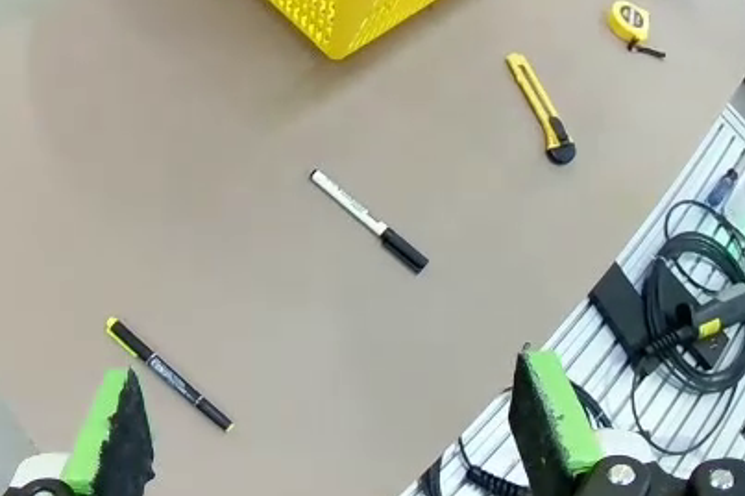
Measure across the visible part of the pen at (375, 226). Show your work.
Physical span: about 13.7 cm
Endpoints: (312, 172), (422, 267)
Span in the image = sqrt((422 - 312)^2 + (267 - 172)^2) = 145 px
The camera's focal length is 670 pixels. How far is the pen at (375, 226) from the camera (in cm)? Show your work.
Distance from the camera = focal length * physical span / span in the image = 670 * 13.7 / 145 = 63.3 cm
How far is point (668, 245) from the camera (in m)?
0.84
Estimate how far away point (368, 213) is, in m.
0.62
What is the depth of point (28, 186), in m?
0.58
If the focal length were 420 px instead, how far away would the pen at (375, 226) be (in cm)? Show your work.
Distance from the camera = focal length * physical span / span in the image = 420 * 13.7 / 145 = 39.7 cm
